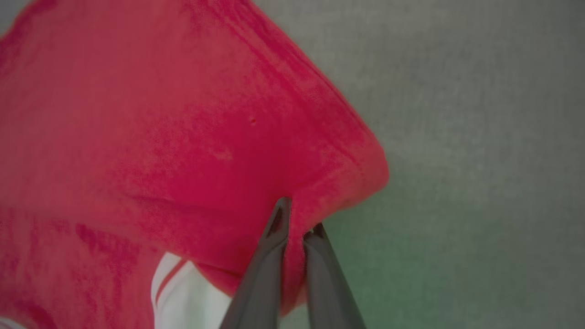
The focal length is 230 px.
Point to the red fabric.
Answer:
(183, 137)

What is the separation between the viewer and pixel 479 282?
0.12 m

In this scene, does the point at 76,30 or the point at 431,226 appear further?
the point at 76,30

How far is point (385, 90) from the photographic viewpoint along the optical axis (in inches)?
5.25

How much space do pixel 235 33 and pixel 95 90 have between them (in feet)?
0.35

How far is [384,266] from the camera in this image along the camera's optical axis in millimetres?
123

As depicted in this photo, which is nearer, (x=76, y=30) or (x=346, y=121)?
(x=346, y=121)

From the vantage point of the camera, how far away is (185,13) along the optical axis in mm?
151

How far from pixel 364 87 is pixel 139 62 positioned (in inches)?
5.85

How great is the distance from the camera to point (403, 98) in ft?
0.43

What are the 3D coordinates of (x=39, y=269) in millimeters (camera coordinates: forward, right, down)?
(147, -174, 73)

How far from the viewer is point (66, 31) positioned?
0.16 m

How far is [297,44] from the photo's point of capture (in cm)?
14.2

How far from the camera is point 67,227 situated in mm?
147

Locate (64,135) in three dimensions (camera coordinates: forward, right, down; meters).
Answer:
(0.152, -0.158, -0.020)

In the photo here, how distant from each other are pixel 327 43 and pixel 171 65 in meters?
0.10

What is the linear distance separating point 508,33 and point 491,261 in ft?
0.44
